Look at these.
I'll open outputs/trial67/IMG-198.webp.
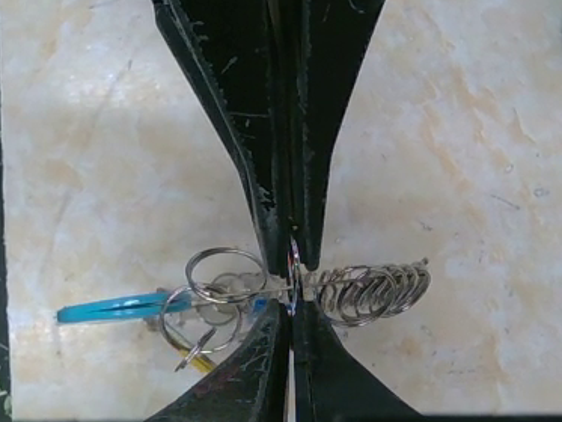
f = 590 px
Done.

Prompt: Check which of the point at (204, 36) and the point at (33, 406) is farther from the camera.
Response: the point at (33, 406)

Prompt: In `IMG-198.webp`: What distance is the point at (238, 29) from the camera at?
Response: 10.5 cm

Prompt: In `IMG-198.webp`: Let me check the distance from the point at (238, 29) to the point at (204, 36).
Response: 0.6 cm

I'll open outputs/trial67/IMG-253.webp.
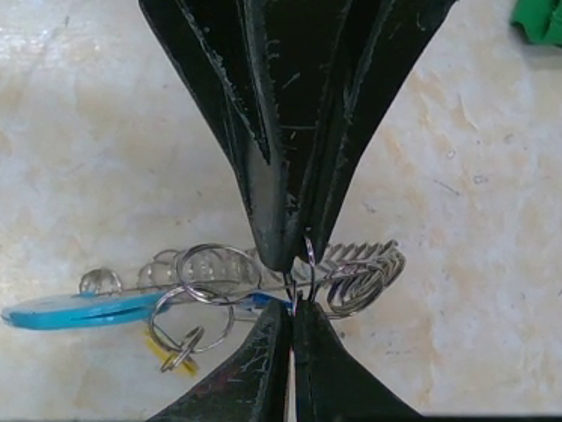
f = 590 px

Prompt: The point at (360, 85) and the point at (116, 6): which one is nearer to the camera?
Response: the point at (360, 85)

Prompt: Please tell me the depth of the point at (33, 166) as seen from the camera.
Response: 30.3 cm

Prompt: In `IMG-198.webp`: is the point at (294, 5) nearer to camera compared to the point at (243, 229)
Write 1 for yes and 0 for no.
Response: 1

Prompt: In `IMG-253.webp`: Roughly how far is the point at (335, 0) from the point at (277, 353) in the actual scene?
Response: 6.0 cm

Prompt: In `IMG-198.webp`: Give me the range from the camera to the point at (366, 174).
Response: 34.7 cm

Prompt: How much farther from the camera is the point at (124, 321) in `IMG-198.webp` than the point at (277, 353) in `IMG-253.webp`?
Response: 20.3 cm

